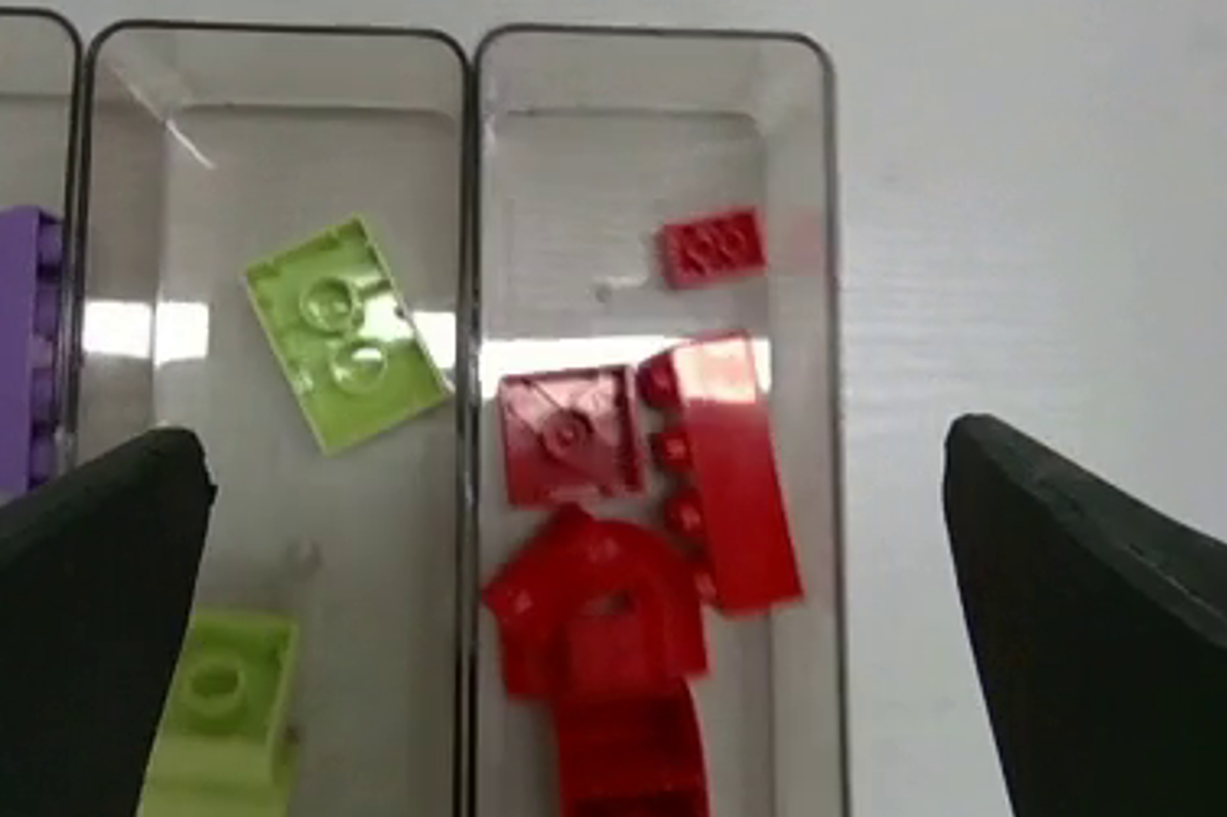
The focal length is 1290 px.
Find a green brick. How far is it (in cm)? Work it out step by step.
Location: (327, 294)
Endpoints: (301, 245), (387, 427)
Size in pixels = √((387 - 301)² + (427 - 245)²) = 201 px
True size ≈ 4.8 cm
Distance from the camera = focal length × true size / size in pixels = 1290 × 4.8 / 201 = 30.8 cm
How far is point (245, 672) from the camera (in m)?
0.282
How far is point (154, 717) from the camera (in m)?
0.131
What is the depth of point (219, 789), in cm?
28.0
